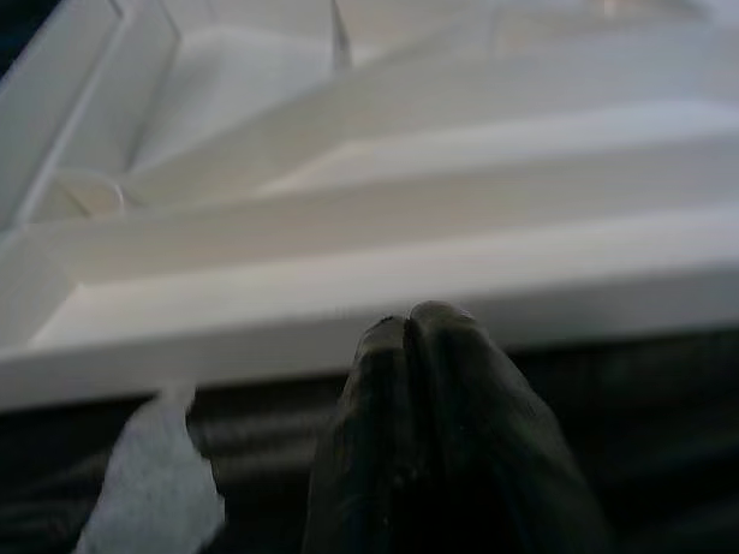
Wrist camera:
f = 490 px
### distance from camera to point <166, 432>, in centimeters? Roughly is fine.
Around 13 centimeters.

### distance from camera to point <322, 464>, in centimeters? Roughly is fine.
Around 6 centimeters.

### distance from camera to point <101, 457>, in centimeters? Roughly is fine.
Around 13 centimeters.

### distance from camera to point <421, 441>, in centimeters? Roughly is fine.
Around 6 centimeters.

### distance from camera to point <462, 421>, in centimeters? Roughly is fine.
Around 6 centimeters.

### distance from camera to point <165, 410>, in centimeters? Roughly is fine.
Around 13 centimeters.

